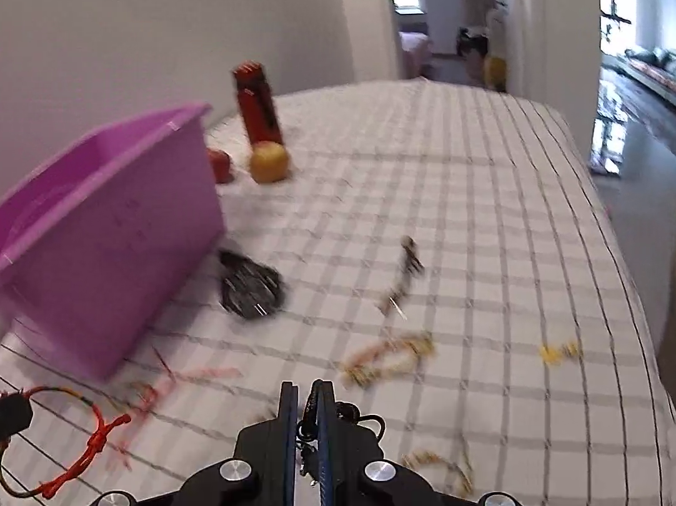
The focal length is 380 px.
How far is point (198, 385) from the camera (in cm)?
35.3
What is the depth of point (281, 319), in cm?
39.3
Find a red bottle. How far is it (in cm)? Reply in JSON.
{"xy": [257, 104], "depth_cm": 66.5}
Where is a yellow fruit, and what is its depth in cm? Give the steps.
Pixel: (270, 161)
Endpoints: (248, 163), (290, 163)
Size in pixels = 290 - 248 = 42 px
Real size ≈ 6.7 cm
Distance from the camera = focal length × real size / size in pixels = 380 × 6.7 / 42 = 60.6 cm
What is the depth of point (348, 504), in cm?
7.1
